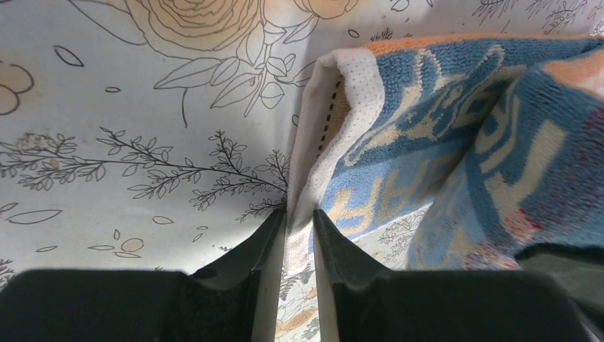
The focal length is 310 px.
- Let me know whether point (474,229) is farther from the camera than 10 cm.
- yes
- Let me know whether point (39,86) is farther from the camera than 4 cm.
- yes
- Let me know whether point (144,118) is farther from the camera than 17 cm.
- no
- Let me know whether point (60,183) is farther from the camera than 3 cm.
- yes
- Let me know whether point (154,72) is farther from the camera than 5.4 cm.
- yes
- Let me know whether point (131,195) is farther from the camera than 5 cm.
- yes
